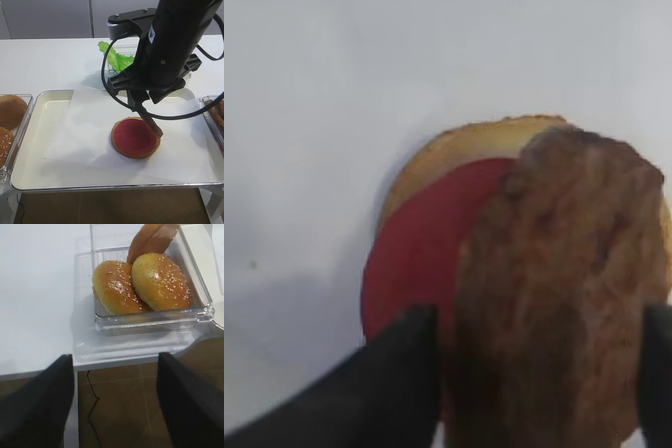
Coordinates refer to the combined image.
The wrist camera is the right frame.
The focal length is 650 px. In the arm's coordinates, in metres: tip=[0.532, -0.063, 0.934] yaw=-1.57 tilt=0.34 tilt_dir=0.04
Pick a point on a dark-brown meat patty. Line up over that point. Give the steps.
Dark-brown meat patty: pixel (554, 320)
Where the gripper would land: (542, 352)
Offset right in the picture ≈ 0.002 m
Offset up in the picture ≈ 0.007 m
Picture right, in the arm's axes = (cos(yaw), sin(yaw)) = (cos(-1.57), sin(-1.57)) = (0.001, -1.000)
Picture up, in the arm's axes = (-sin(yaw), cos(yaw)) = (1.000, 0.001)
Move = offset right * picture right + offset up * picture up = 0.002 * (0.001, -1.000) + 0.007 * (1.000, 0.001) = (0.007, -0.002) m
Target = tip + move = (0.532, -0.063) + (0.007, -0.002) = (0.539, -0.065) m
Distance to move = sqrt(0.007^2 + (-0.002)^2) = 0.007 m
Lined up before the move (within 0.02 m)? 0.007 < 0.02, so yes
